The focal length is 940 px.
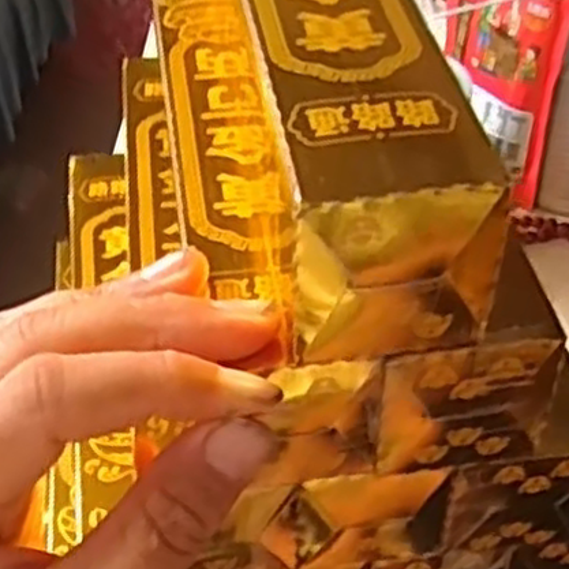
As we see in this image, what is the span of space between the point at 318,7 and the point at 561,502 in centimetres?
14.7

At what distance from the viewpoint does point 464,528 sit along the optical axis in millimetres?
262

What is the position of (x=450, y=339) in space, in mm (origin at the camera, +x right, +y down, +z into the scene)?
(38, 13, 212)

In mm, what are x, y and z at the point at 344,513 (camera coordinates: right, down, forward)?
(16, 61, 245)

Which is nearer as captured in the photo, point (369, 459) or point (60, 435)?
point (60, 435)

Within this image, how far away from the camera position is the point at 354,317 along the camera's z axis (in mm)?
202

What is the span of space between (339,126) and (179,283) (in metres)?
0.05

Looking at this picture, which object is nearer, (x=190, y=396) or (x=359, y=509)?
(x=190, y=396)

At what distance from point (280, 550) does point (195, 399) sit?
8.5cm

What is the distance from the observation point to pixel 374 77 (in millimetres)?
217

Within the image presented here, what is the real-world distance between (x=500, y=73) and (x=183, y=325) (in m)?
0.68

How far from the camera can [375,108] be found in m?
0.21

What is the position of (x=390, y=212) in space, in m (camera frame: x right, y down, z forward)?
(0.021, -0.014, 0.186)

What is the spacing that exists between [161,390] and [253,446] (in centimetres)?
2.5

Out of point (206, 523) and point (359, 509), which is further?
point (359, 509)

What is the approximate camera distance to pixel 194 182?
265 mm

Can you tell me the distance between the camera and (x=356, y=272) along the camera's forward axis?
0.20 meters

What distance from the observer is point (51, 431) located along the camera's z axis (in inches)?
7.24

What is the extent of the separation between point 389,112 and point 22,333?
92mm

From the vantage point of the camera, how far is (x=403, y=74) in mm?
218

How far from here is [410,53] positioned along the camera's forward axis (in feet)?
0.74
